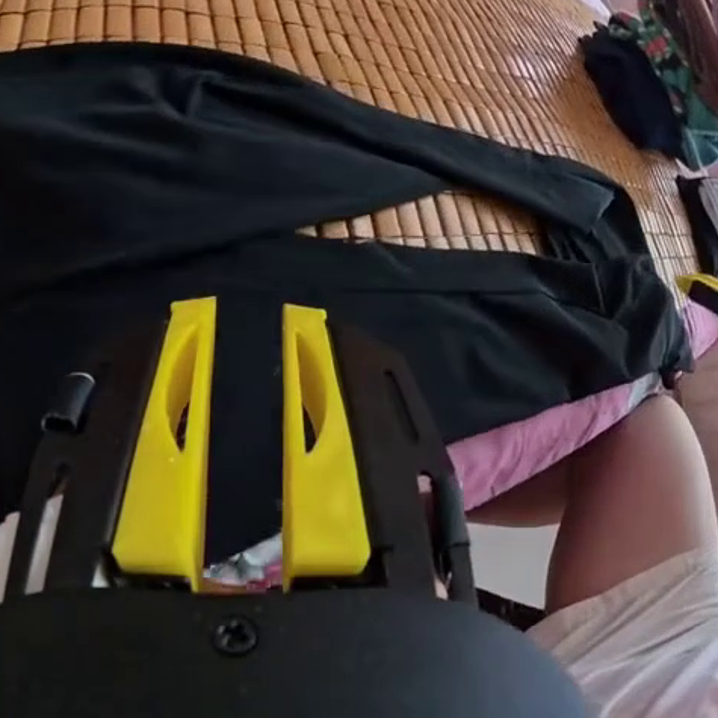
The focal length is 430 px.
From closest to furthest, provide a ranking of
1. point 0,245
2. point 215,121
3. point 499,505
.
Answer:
point 0,245
point 215,121
point 499,505

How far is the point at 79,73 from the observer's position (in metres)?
0.268

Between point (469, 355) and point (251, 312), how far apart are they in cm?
21.4

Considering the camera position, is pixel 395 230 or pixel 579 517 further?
pixel 579 517

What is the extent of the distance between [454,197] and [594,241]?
0.277 meters

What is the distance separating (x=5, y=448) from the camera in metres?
0.215

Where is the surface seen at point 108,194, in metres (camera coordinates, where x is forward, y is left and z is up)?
(0.267, 0.187, 0.124)

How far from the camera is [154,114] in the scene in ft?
0.959

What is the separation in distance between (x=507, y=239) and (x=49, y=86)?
519 millimetres

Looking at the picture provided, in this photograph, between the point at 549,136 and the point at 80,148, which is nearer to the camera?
the point at 80,148

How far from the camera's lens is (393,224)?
16.29 inches

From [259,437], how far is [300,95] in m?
0.328

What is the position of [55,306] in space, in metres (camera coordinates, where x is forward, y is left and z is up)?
(0.243, 0.209, 0.032)

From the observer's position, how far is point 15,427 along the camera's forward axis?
0.221 metres

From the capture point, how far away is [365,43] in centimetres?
47.0

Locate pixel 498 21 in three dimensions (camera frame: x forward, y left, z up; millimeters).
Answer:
(674, -321, 645)

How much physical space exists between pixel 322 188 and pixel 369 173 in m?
0.061

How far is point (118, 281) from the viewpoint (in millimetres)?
271

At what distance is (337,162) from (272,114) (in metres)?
0.081

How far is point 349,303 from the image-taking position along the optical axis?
361 mm

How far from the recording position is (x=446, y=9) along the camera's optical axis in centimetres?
59.4

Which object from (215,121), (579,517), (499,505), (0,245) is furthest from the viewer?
(499,505)
